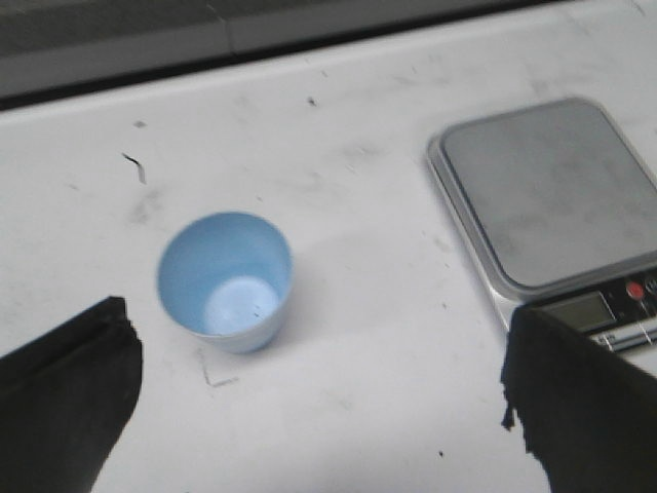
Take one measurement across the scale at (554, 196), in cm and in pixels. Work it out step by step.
Actual size ≈ 18.7 cm
Edges: (511, 110), (625, 347)
Size in pixels = √((625 − 511)² + (347 − 110)²) = 263 px
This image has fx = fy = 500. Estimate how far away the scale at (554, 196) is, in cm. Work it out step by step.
Depth = focal length × actual size / size in pixels = 500 × 18.7 / 263 = 35.6 cm
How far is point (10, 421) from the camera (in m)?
0.06
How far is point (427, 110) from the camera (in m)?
0.44
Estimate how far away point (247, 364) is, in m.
0.34
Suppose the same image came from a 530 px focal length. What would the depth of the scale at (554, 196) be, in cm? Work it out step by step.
Depth = focal length × actual size / size in pixels = 530 × 18.7 / 263 = 37.7 cm
